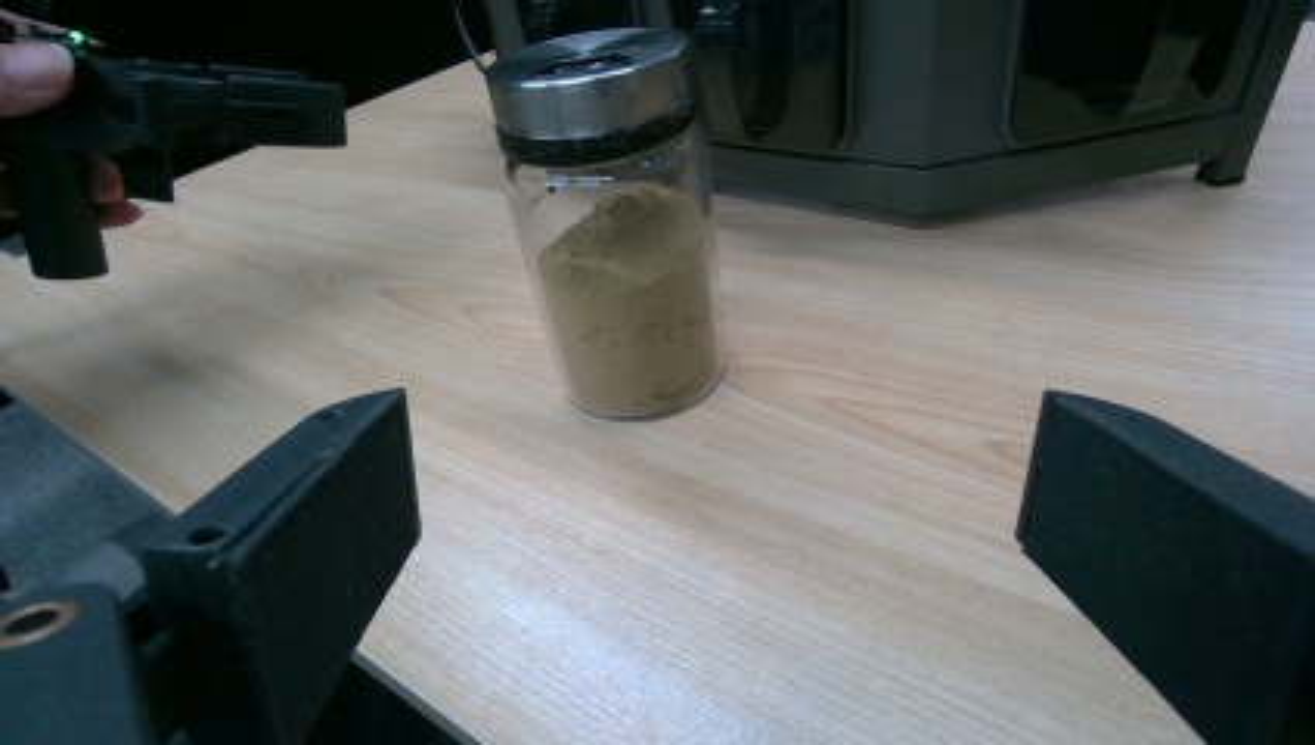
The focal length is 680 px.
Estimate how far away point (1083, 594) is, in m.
0.083
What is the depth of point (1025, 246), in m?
0.252
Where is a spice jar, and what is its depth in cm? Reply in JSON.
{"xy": [612, 218], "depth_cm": 16.7}
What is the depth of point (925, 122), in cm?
24.1
